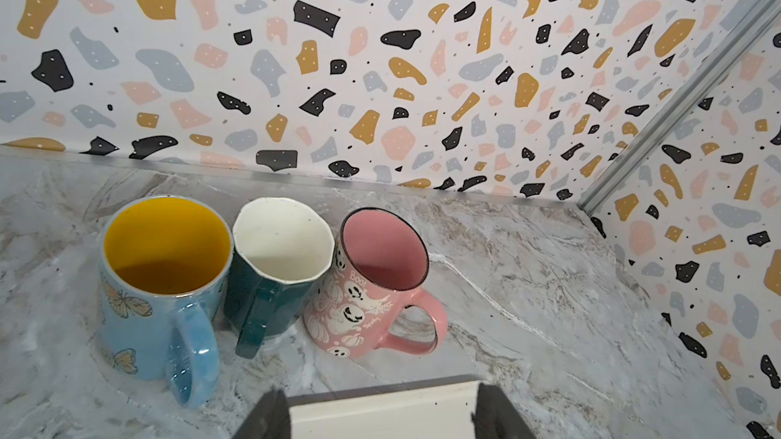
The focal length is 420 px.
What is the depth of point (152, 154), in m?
0.51
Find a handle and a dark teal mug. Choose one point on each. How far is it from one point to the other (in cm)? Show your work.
Handle: at (194, 364), depth ≈ 27.0 cm
Dark teal mug: at (281, 235), depth ≈ 38.7 cm
Gap across the image ≈ 6.8 cm
Depth gap = 38.7 - 27.0 = 11.7 cm
Straight-line distance = √(gap across the image² + depth gap²) = √(6.8² + 11.7²) = 13.5 cm
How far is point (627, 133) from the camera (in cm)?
80.2
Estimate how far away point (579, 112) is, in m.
0.72
